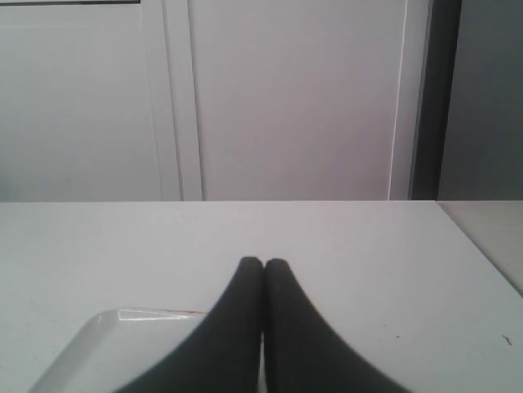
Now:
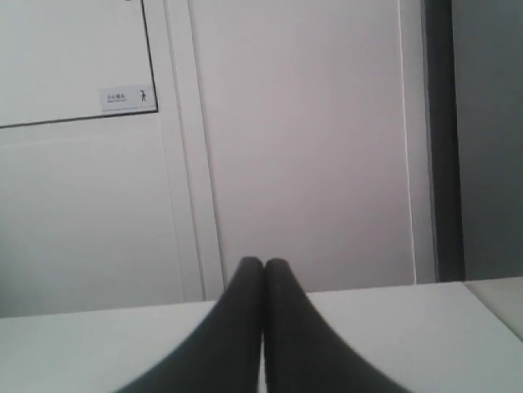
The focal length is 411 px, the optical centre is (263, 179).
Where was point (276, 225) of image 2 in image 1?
[258, 131]
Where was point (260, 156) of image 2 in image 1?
[247, 56]
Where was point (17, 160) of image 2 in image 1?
out of view
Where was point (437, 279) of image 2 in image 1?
[409, 196]
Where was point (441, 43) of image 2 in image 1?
out of view
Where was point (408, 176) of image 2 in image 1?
[399, 92]
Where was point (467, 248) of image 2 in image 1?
[444, 169]
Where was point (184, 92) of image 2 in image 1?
out of view
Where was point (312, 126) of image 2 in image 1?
[307, 27]
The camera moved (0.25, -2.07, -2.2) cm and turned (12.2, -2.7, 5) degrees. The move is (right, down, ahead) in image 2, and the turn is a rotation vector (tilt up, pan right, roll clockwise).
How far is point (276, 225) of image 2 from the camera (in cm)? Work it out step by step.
Same point in image 1: (258, 131)
Lens distortion: small
Without the rotation = (258, 131) rotated by (-12.2, 2.7, -5) degrees = (277, 219)
Shift in y = 219 - 225 = -6 px, too small to triangulate
Depth by eye ~ 113.0 cm
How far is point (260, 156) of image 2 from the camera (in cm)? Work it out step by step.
Same point in image 1: (247, 56)
Lens distortion: small
Without the rotation = (247, 56) rotated by (-12.2, 2.7, -5) degrees = (260, 148)
Shift in y = 148 - 156 = -8 px, too small to triangulate
Depth by eye ~ 111.1 cm
